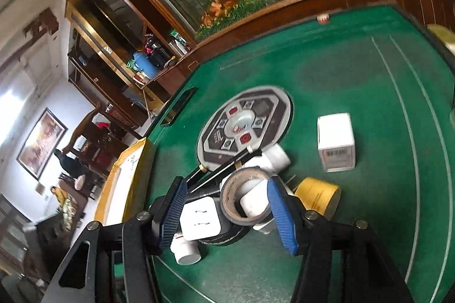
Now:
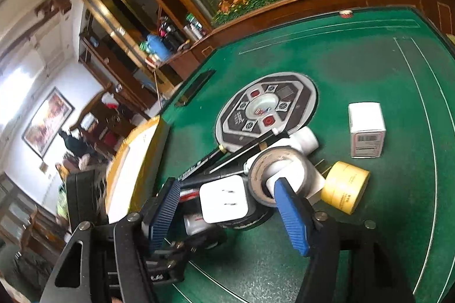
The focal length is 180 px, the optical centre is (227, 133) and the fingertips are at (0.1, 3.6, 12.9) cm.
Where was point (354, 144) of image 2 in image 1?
[324, 159]
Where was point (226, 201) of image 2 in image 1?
[200, 221]
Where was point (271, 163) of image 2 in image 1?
[243, 183]
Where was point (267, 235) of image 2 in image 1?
[243, 250]
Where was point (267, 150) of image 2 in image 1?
[237, 171]
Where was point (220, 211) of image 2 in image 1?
[196, 230]
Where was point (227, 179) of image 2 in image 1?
[201, 200]
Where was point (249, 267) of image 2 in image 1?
[229, 280]
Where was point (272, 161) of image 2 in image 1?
[244, 180]
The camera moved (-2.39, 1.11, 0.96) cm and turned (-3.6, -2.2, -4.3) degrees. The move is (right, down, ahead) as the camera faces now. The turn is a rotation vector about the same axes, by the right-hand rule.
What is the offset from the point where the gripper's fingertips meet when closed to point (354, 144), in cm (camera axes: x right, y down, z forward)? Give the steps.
Same point in image 1: (324, 159)
Lens distortion: too large to triangulate
Depth ≈ 13.3 cm
Right of the camera ≈ 11.5 cm
Down from the camera ≈ 1.0 cm
From the fingertips = (right, down, depth) - fingertips = (11.5, 1.0, 13.3) - (0.1, 3.6, 12.9) = (11.4, -2.6, 0.4) cm
Between the fingers? no
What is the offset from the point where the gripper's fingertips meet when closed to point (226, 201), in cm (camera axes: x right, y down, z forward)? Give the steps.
Same point in image 1: (200, 221)
Lens distortion: too large to triangulate
Depth ≈ 15.1 cm
Right of the camera ≈ 0.0 cm
Down from the camera ≈ 6.1 cm
From the fingertips = (right, down, depth) - fingertips = (0.0, 6.1, 15.1) - (0.1, 3.6, 12.9) = (-0.1, 2.5, 2.2) cm
Between the fingers? no
